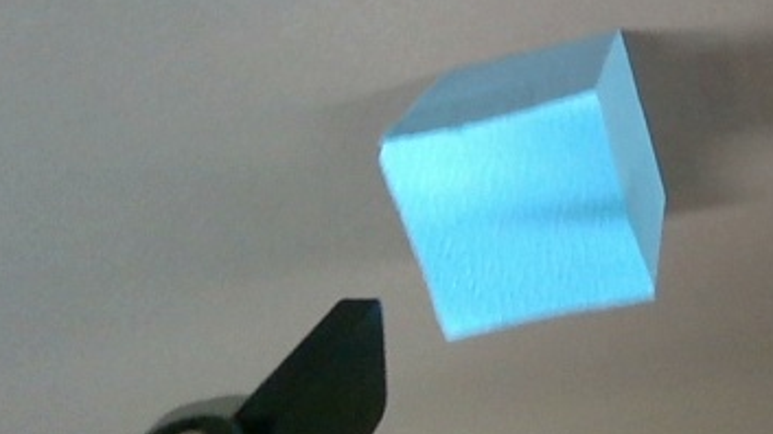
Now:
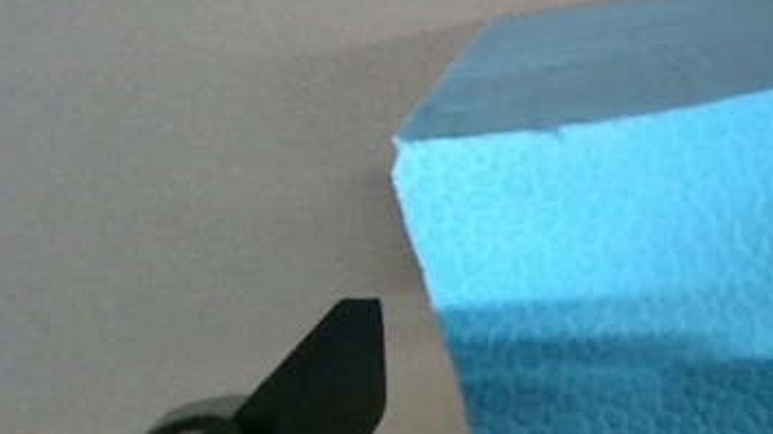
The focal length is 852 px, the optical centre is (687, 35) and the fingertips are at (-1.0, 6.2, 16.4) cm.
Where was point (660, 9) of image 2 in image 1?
[541, 57]
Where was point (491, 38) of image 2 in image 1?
[438, 82]
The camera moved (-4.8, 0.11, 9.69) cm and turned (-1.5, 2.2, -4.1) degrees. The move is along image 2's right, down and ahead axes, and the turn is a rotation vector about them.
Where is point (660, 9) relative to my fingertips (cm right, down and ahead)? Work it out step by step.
Match in image 1: (541, 57)
Lens distortion: small
With the camera's turn undone = (541, 57) rotated by (1.5, -2.2, 4.1) degrees = (507, 23)
Parallax in x = 507 - 660 = -153 px
Pixels from centre = 507 - 687 = -180 px
Depth = (focal length × move right - pixels from centre × move ahead) / parallax = (852 × (-4.8) - (-180) × 9.69) / (-153) = (-4089.6 - (-1744.2)) / (-153) = -2345.4 / (-153) = 15.3 cm
Right of the camera = (x - centre x) × depth / focal length = (660 - 687) × 15.3 / 852 = -0.5 cm
Down from the camera = (y - centre y) × depth / focal length = (9 - 35) × 15.3 / 852 = -0.5 cm
Offset = (right, down, depth) - fingertips = (-0.5, -0.5, 15.3) - (-1.0, 6.2, 16.4) = (0.5, -6.7, -1.1) cm
Would closing now pinch that exact spot? no
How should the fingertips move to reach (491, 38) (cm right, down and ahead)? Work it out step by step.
Match in image 1: (438, 82)
Lens distortion: small
With the camera's turn undone = (438, 82) rotated by (1.5, -2.2, 4.1) degrees = (400, 41)
Parallax in x = 400 - 491 = -91 px
Pixels from centre = 400 - 687 = -287 px
Depth = (focal length × move right - pixels from centre × move ahead) / parallax = (852 × (-4.8) - (-287) × 9.69) / (-91) = (-4089.6 - (-2781.03)) / (-91) = -1308.57 / (-91) = 14.4 cm
Right of the camera = (x - centre x) × depth / focal length = (491 - 687) × 14.4 / 852 = -3.3 cm
Down from the camera = (y - centre y) × depth / focal length = (38 - 35) × 14.4 / 852 = 0.1 cm
Offset = (right, down, depth) - fingertips = (-3.3, 0.1, 14.4) - (-1.0, 6.2, 16.4) = (-2.3, -6.1, -2.0) cm
Would closing now pinch that exact spot? no
